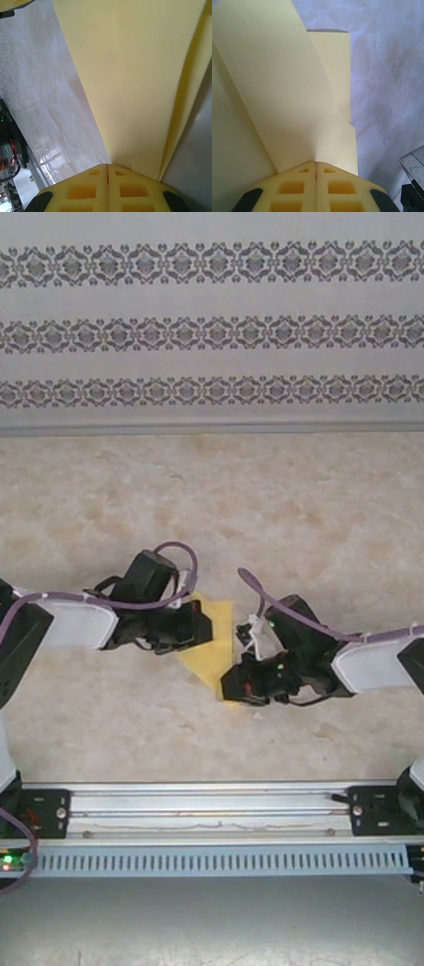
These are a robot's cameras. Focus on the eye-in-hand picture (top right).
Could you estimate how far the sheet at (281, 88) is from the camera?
0.071 meters
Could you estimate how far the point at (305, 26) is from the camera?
0.076 meters
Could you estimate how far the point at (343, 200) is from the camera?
0.059 meters
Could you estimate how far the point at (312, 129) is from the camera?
0.088 meters
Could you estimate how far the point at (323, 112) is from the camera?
0.091 meters
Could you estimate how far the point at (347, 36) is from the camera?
0.095 meters
